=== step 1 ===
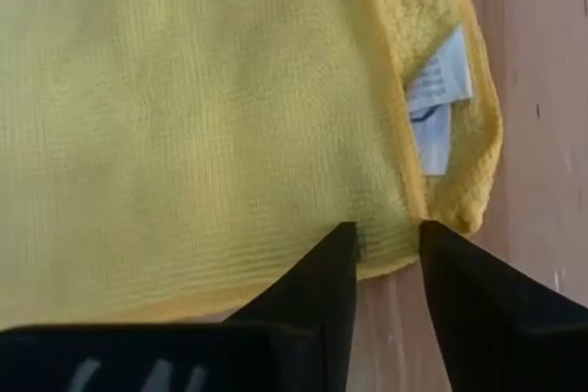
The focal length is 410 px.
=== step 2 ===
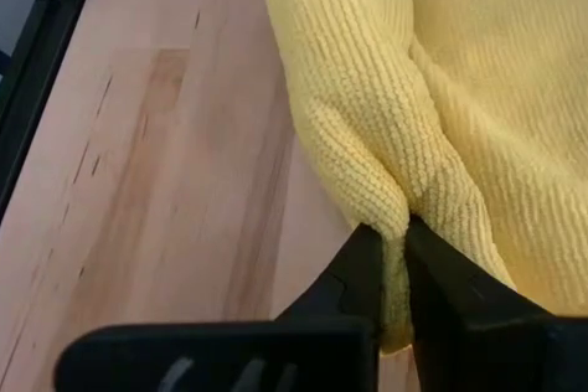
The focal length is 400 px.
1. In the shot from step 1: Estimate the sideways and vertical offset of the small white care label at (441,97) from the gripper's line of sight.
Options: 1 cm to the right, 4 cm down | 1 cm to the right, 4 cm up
1 cm to the right, 4 cm up
